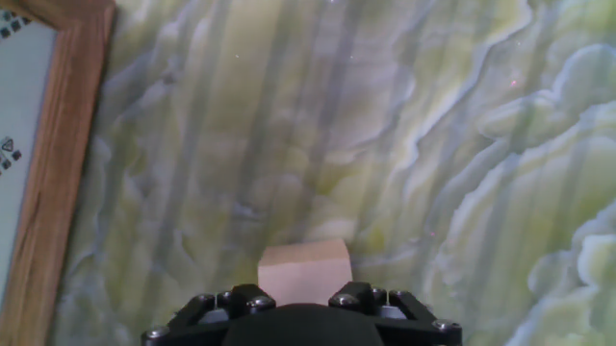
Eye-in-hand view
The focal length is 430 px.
(1) what depth is the point at (469, 176) at
Solution: around 10.7in
(2) What distance separates the point at (86, 95) from the camera?
Solution: around 10.1in
(3) What distance is there between the point at (71, 185) and the point at (86, 95)?
Solution: around 2.1in
(4) Is the camera more than 20in away from the point at (528, 213)?
Solution: no
(5) What's the depth of the point at (76, 243) in this frame?
Solution: around 10.7in
(6) What's the distance from my viewpoint to the point at (324, 171)?
Solution: around 10.7in
(7) What's the distance to the point at (371, 192) from the camera position?
Solution: around 10.7in
(8) The point at (71, 185): less than 7in from camera?
Solution: no
